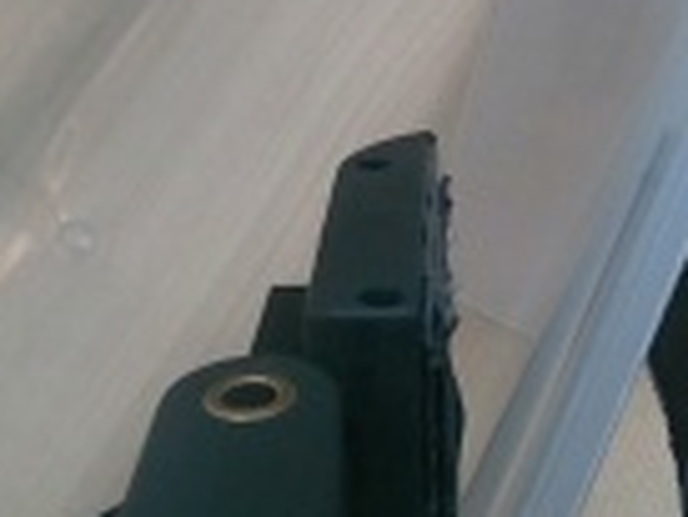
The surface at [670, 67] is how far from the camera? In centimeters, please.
8.0 cm
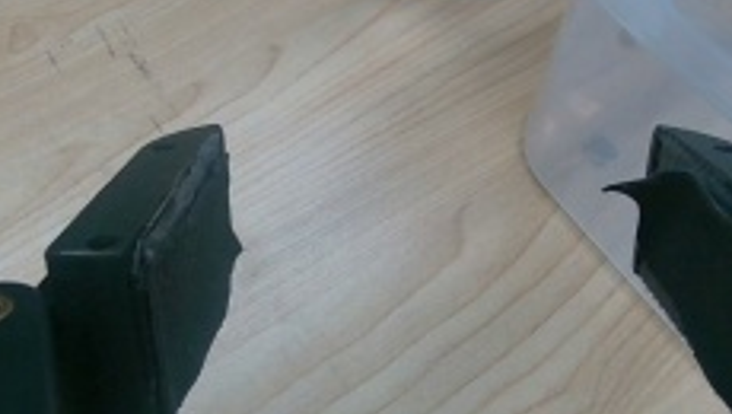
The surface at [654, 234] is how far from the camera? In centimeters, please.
10.0 cm
